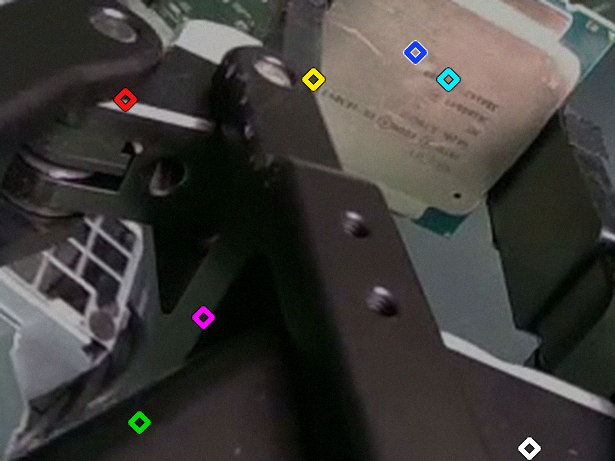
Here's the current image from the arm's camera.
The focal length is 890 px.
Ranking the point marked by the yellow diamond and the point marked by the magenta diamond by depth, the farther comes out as the point marked by the yellow diamond.
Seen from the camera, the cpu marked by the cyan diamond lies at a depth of 145 mm.
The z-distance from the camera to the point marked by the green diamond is 70 mm.
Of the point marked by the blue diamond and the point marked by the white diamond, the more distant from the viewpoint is the point marked by the blue diamond.
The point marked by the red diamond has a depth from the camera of 106 mm.
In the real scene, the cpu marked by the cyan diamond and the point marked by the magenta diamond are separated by 66 mm, point to point.
